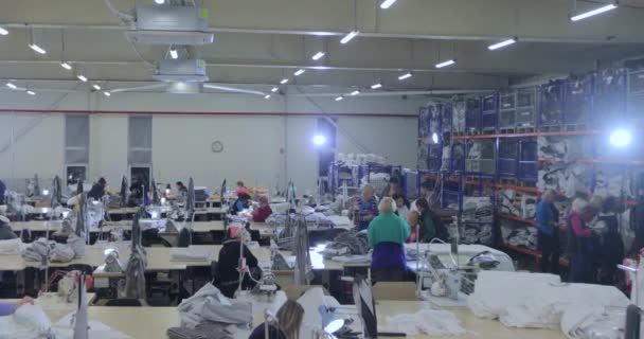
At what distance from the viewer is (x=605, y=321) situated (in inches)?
172

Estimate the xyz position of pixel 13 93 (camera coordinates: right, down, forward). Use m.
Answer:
(-9.34, -2.29, 19.69)

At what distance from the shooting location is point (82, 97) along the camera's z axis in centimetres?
2002

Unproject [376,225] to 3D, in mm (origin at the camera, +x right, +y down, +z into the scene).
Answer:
(607, 619, 7246)

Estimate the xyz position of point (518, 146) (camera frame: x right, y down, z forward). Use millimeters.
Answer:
(3901, -452, 12922)

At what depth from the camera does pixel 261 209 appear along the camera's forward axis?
454 inches

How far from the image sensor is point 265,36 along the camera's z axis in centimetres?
1448

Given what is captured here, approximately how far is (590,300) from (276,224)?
638 cm

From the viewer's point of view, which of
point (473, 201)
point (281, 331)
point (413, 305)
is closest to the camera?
point (281, 331)

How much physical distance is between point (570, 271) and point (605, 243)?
24.5 inches

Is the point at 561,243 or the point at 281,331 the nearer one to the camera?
the point at 281,331

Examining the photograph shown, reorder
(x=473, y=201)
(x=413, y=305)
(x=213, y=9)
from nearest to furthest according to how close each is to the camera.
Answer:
1. (x=413, y=305)
2. (x=213, y=9)
3. (x=473, y=201)

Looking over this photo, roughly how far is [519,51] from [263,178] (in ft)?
29.5

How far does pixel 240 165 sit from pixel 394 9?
1100 centimetres

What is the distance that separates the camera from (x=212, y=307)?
4.33 metres

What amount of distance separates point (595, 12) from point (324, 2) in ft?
14.1

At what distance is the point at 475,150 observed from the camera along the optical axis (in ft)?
48.6

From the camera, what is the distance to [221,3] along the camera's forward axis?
34.7 feet

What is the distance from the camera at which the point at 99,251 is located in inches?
316

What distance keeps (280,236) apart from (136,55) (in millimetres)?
7102

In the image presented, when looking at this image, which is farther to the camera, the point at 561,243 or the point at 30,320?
the point at 561,243

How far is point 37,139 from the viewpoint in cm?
1992
